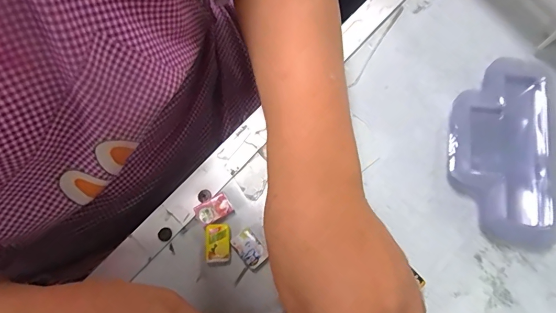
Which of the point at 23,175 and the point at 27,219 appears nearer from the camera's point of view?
the point at 23,175

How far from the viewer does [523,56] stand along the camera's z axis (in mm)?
307

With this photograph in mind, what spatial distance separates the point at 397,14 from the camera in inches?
13.01

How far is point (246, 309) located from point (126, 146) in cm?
13.3

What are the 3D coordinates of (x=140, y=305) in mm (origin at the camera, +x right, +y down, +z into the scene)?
(-75, 81, 207)

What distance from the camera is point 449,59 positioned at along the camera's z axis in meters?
0.31

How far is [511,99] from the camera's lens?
0.964 ft

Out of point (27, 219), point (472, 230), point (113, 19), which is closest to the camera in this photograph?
point (113, 19)

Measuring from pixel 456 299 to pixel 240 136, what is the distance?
19.4 cm

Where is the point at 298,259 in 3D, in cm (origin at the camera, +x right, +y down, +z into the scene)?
(1.0, 5.2, 19.4)

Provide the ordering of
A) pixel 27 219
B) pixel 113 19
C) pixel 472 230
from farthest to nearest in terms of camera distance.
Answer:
pixel 472 230, pixel 27 219, pixel 113 19

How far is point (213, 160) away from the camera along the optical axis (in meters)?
0.29

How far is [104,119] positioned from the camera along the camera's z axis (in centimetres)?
20.6

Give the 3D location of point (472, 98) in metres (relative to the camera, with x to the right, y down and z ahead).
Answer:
(0.153, -0.046, 0.299)

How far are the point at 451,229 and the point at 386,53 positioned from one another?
0.15 meters

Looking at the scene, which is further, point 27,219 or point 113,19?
point 27,219

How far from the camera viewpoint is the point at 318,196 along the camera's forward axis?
197 mm

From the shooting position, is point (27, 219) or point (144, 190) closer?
point (27, 219)

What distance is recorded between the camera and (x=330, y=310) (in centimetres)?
18.4

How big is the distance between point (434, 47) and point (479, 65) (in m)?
0.04

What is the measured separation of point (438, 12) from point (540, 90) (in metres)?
0.10

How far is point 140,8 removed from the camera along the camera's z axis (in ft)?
0.67
